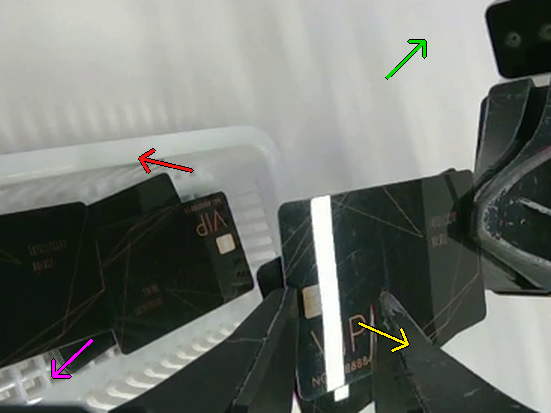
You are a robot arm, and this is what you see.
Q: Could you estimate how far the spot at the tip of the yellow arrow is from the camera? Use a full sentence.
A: The spot at the tip of the yellow arrow appears at a camera distance of 0.103 meters.
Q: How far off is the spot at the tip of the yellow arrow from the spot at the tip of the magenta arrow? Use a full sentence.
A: Measured point to point, the spot at the tip of the magenta arrow and the spot at the tip of the yellow arrow are 0.171 meters apart.
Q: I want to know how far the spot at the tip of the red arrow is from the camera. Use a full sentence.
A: Seen from the camera, the spot at the tip of the red arrow lies at a depth of 0.234 meters.
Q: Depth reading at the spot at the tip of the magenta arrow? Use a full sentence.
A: Measured from the camera, the spot at the tip of the magenta arrow is 0.229 meters away.
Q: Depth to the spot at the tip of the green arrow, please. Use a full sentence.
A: The spot at the tip of the green arrow is at a depth of 0.529 meters.
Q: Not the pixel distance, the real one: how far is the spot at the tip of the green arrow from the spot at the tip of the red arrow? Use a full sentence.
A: distance from the spot at the tip of the green arrow to the spot at the tip of the red arrow is roughly 0.374 meters
